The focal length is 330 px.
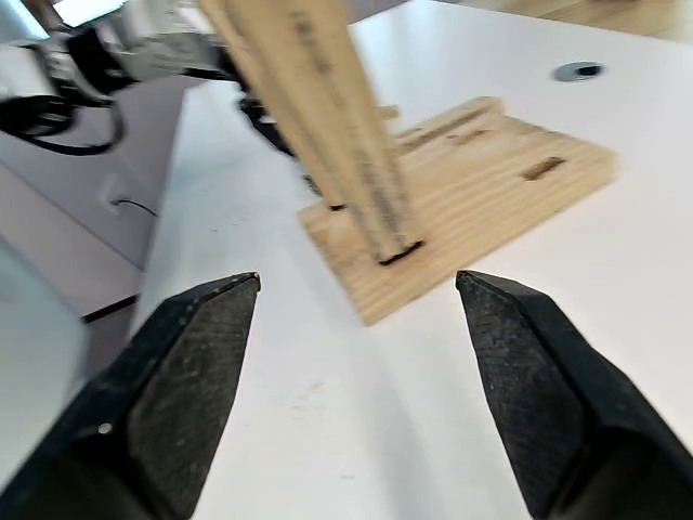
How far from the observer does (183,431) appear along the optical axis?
60 millimetres

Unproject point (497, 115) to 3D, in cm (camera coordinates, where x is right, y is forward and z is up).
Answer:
(14.8, 33.5, 16.0)

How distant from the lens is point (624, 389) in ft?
0.174

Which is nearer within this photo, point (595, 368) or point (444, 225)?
point (595, 368)

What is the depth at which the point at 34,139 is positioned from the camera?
0.331 meters

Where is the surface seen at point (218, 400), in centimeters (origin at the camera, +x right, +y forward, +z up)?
(-3.0, 7.4, -2.8)

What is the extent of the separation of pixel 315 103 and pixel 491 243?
15.6 centimetres

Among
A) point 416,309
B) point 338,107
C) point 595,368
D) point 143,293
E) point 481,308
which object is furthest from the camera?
point 143,293

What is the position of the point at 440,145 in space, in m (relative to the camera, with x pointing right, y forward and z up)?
(0.088, 0.326, 0.126)

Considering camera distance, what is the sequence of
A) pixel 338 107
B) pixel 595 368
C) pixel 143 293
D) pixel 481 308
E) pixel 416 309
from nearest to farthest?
1. pixel 595 368
2. pixel 481 308
3. pixel 338 107
4. pixel 416 309
5. pixel 143 293

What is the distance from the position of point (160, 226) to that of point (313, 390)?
1.134 feet

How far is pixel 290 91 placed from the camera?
0.493 feet

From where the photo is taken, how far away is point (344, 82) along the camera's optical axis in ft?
0.508

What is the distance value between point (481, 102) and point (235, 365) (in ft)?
1.261

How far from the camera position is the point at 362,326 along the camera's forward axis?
23.7 cm

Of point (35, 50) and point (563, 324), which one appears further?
point (35, 50)

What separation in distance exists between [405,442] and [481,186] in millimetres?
199

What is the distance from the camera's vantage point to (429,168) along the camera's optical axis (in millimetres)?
304

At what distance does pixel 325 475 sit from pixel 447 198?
0.699ft

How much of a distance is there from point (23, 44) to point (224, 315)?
415 millimetres

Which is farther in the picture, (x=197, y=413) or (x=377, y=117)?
(x=377, y=117)

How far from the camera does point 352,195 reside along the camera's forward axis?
0.193 m

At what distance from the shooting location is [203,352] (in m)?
0.067
